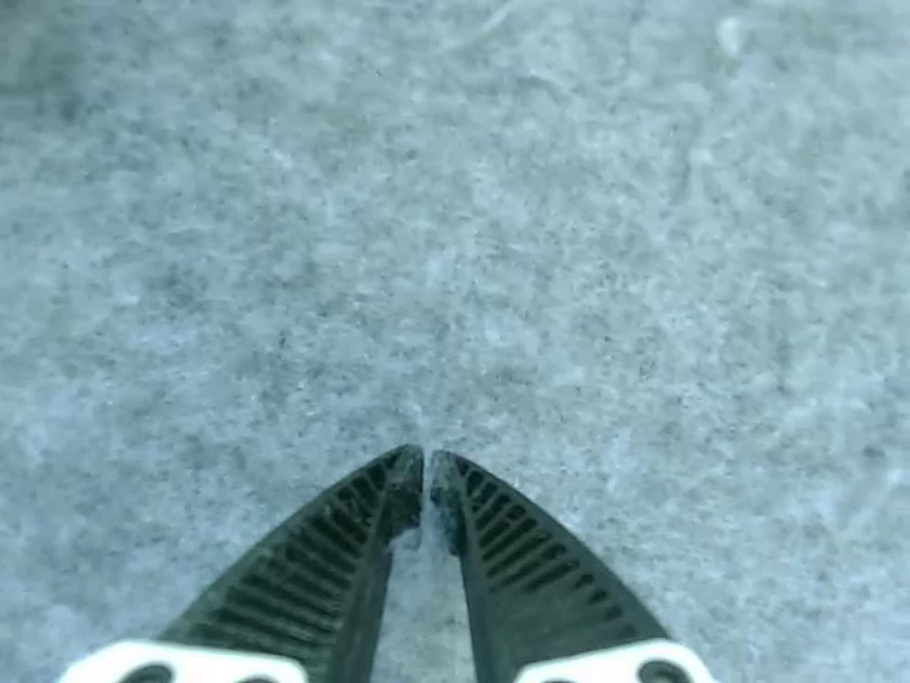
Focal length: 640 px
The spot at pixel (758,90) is 0 mm above the floor.
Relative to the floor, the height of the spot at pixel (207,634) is 54 mm.
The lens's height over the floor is 136 mm.
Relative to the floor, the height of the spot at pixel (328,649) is 54 mm.
